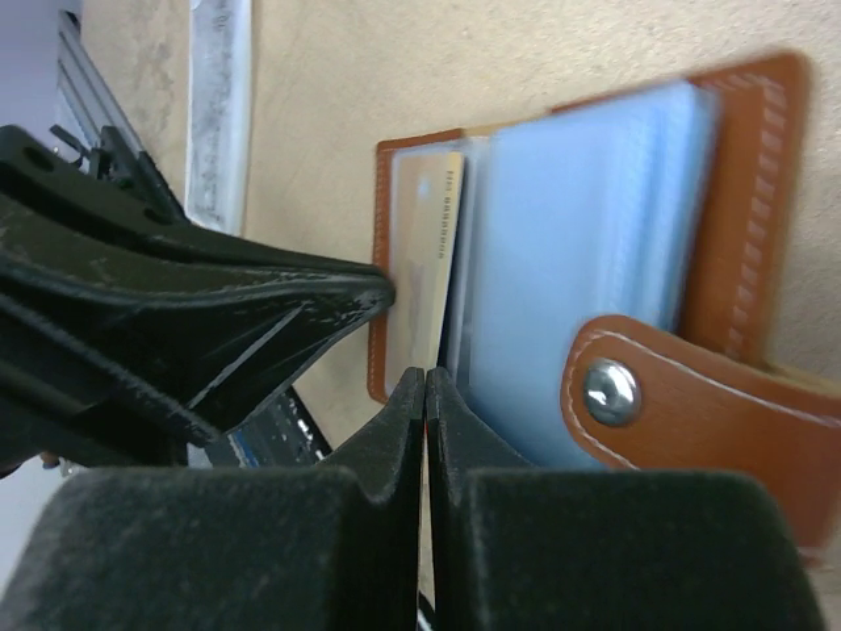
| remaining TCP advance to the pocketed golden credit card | 52 mm |
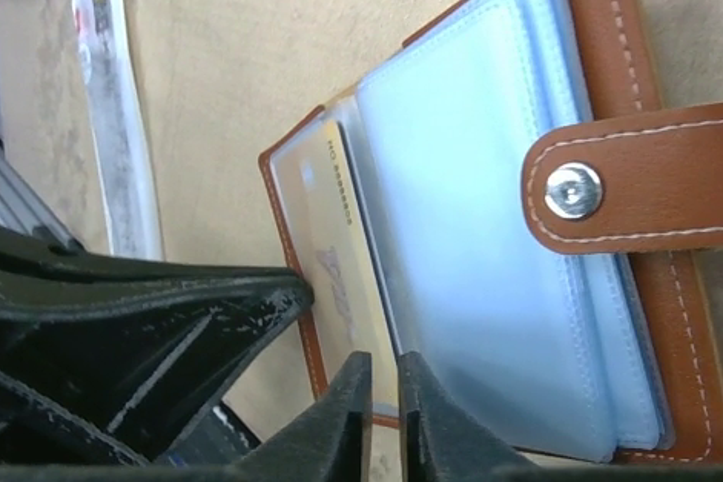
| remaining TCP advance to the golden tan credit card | 60 mm |
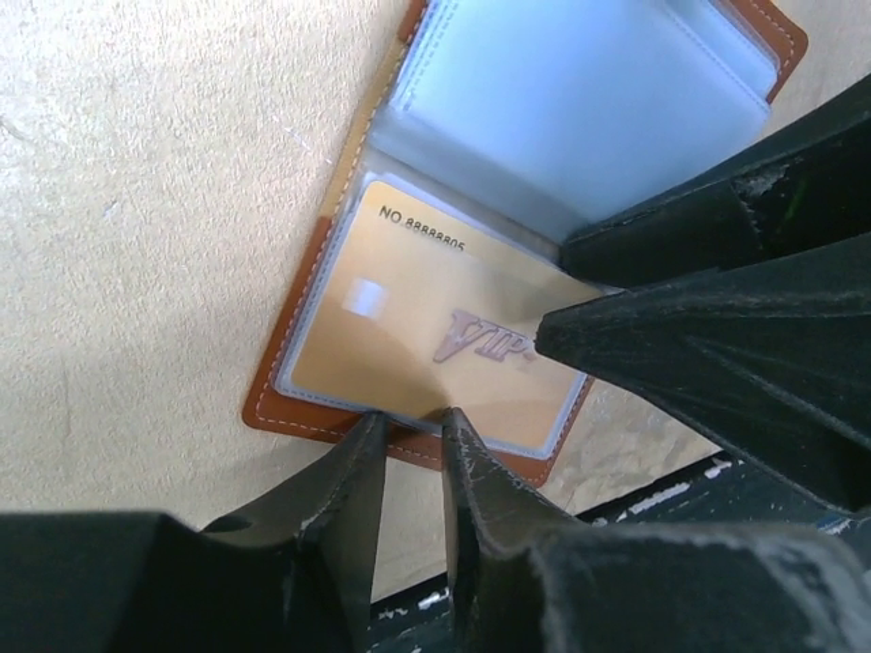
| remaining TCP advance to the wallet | 42 mm |
